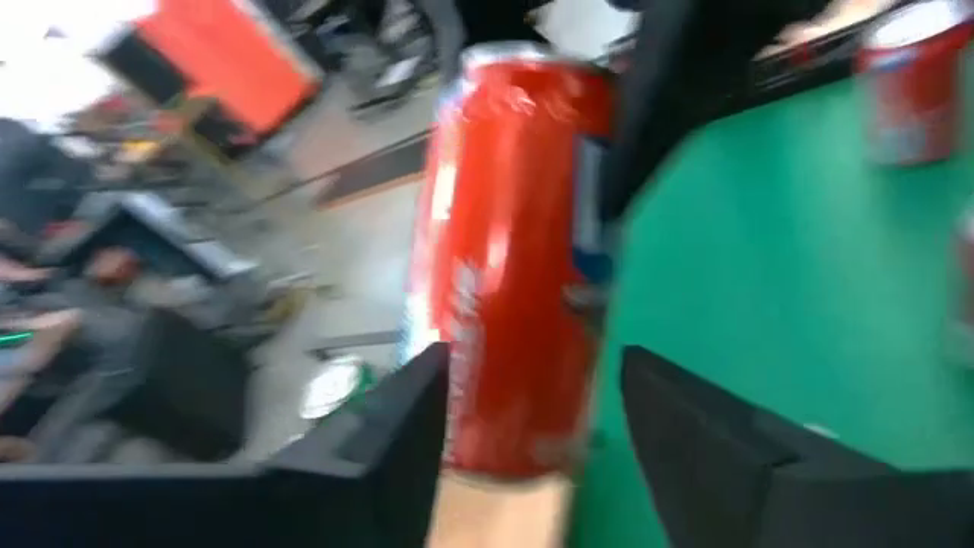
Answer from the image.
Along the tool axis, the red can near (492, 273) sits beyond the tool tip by 2.7 cm.
